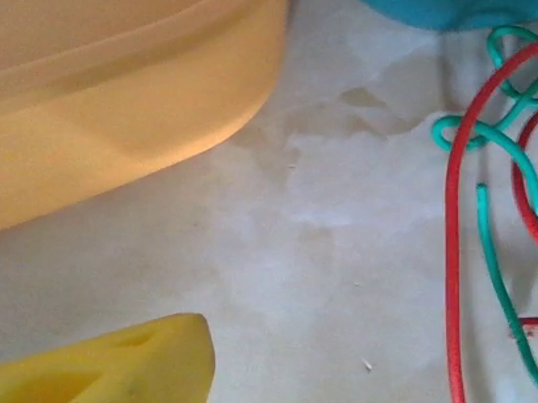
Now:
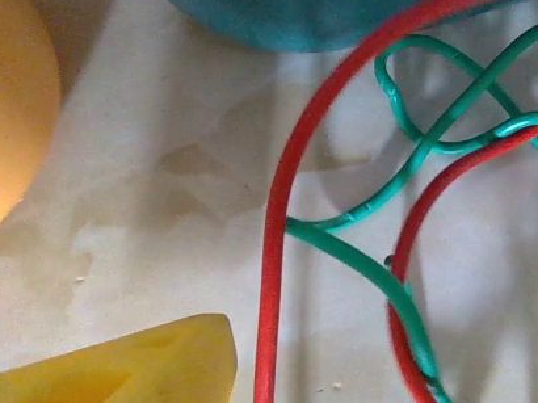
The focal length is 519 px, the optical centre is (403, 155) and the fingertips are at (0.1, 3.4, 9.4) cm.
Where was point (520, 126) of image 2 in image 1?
out of view
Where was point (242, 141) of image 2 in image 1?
[395, 88]
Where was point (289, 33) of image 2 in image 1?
[433, 18]
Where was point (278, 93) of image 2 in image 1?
[418, 60]
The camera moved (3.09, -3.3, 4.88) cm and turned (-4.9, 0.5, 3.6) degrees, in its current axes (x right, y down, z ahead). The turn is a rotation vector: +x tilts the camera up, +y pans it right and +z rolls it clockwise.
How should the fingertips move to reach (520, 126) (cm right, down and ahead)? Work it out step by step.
In image 1: out of view, so can't triangulate
Depth by eye ≈ 12.1 cm
Right of the camera = (x − centre x) × depth ÷ focal length = (520 − 403) × 12.1 ÷ 519 = 2.7 cm
Down from the camera = (y − centre y) × depth ÷ focal length = (126 − 155) × 12.1 ÷ 519 = -0.7 cm
From the fingertips = (right, down, depth) − fingertips = (2.7, -0.7, 12.1) − (0.1, 3.4, 9.4) = (2.6, -4.1, 2.7) cm
Between the fingers? no
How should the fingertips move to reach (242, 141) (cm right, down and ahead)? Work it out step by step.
In image 1: (395, 88)
Lens distortion: small
With the camera's turn undone = (395, 88) rotated by (4.9, -0.5, -3.6) degrees = (385, 43)
Parallax in x = 385 − 242 = 143 px
Pixels from centre = 385 − 403 = -18 px
Depth = (focal length × move right − pixels from centre × move ahead) ÷ parallax = (519 × 3.09 − (-18) × 4.88) ÷ 143 = (1603.71 − (-87.84)) ÷ 143 = 1691.55 ÷ 143 = 11.8 cm
Right of the camera = (x − centre x) × depth ÷ focal length = (242 − 403) × 11.8 ÷ 519 = -3.7 cm
Down from the camera = (y − centre y) × depth ÷ focal length = (141 − 155) × 11.8 ÷ 519 = -0.3 cm
From the fingertips = (right, down, depth) − fingertips = (-3.7, -0.3, 11.8) − (0.1, 3.4, 9.4) = (-3.8, -3.7, 2.4) cm
Between the fingers? no
